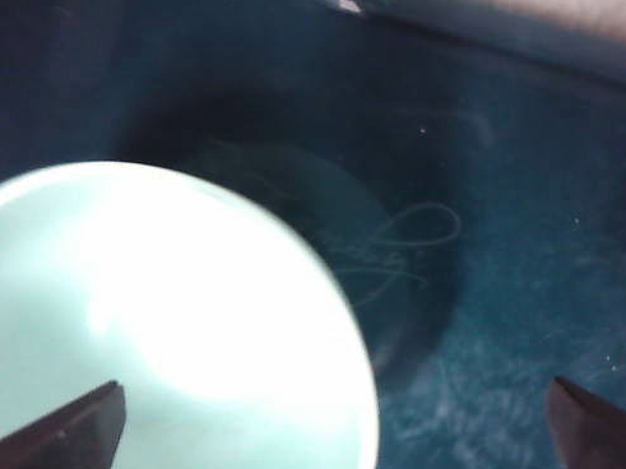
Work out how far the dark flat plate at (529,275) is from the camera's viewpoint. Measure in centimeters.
That's 16.9 centimeters.
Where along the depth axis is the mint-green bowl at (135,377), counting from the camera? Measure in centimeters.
Close to 19.5 centimeters.
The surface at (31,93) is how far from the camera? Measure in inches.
Its depth is about 7.4 inches.
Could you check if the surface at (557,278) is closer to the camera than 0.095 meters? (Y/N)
N.
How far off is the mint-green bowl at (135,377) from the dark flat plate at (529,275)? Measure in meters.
Roughly 0.132 meters.
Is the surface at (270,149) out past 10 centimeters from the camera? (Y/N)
Y.
